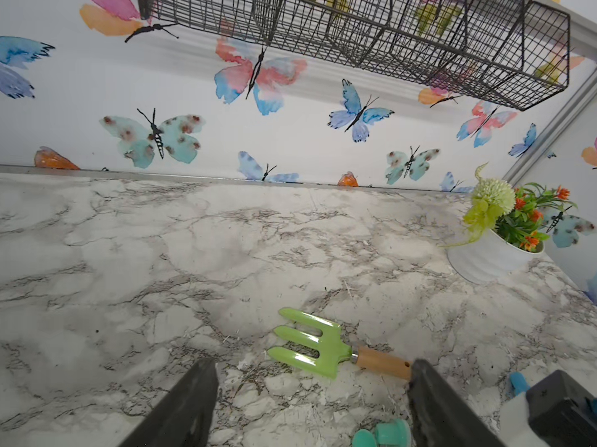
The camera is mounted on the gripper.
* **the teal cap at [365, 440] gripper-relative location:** right by 6 cm; down by 26 cm; forward by 11 cm
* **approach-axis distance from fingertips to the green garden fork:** 19 cm
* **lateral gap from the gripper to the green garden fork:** right by 3 cm
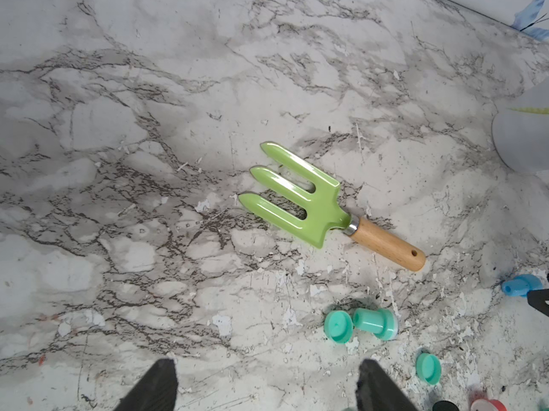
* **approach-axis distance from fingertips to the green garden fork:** 18 cm
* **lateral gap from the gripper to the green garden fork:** right by 6 cm
